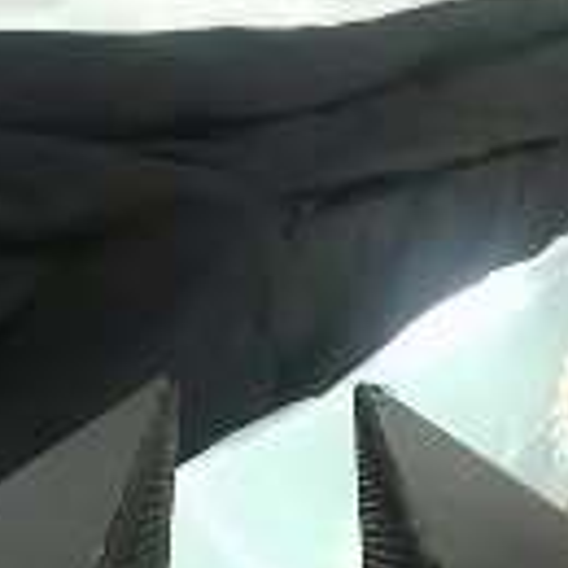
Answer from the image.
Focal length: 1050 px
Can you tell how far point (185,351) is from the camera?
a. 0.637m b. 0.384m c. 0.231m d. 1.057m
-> b
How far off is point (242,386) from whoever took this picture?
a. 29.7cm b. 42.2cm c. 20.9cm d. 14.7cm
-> b
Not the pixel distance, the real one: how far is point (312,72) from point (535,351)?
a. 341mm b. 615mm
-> a
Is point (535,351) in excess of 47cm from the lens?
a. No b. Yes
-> b
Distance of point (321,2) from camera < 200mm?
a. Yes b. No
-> b
